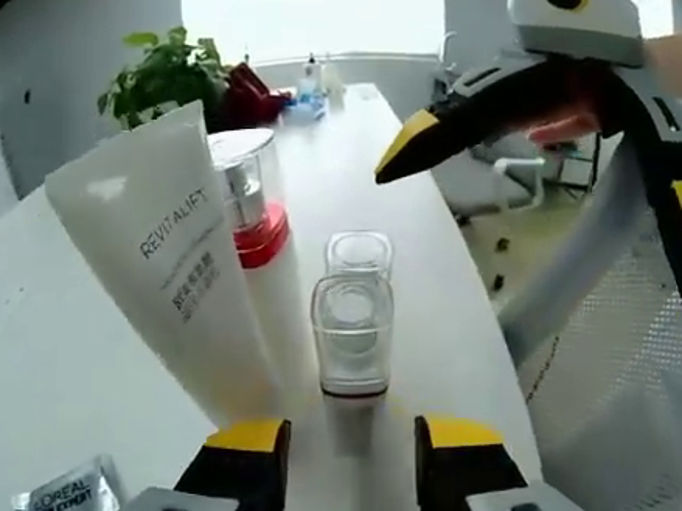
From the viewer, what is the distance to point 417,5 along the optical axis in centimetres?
170.5

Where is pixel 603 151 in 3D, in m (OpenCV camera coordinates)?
(2.021, -0.825, 1.839)

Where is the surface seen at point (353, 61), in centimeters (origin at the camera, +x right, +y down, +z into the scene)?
(8.5, -130.1, 192.8)

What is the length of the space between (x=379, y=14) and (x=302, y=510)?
2.41 m

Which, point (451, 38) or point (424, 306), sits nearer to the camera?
point (424, 306)

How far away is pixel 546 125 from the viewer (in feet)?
0.55

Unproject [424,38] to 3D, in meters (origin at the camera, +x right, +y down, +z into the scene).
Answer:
(0.578, -1.503, 1.855)

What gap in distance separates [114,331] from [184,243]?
255 mm

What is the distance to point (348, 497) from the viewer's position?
0.15m

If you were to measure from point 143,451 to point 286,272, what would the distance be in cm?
16.7

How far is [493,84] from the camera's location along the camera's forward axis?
0.15 meters

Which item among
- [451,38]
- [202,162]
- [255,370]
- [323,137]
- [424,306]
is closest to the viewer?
[202,162]

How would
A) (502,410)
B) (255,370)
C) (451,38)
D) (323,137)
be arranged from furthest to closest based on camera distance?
(451,38)
(323,137)
(502,410)
(255,370)

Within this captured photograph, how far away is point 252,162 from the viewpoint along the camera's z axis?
0.12 metres

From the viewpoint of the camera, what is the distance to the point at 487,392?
0.20m

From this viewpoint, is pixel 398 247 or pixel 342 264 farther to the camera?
pixel 398 247

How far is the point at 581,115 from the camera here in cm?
14.8

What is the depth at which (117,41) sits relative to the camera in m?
1.64

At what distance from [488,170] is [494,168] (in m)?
0.46

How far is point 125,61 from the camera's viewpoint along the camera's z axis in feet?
5.75

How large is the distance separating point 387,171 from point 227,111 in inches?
32.81

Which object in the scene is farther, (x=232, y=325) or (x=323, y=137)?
(x=323, y=137)

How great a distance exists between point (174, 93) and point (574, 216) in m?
2.51
